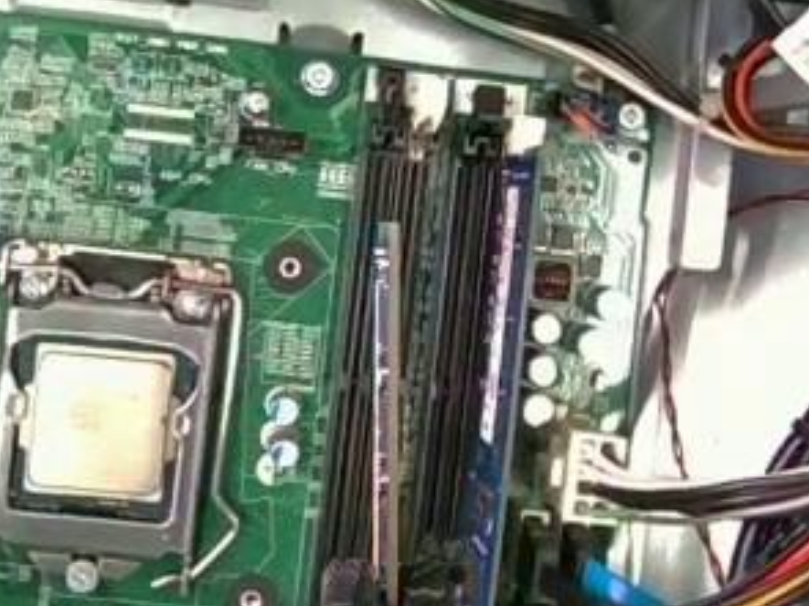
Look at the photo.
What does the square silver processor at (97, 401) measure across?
Approx. 31 millimetres.
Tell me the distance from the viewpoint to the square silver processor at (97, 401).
Approx. 237 millimetres.
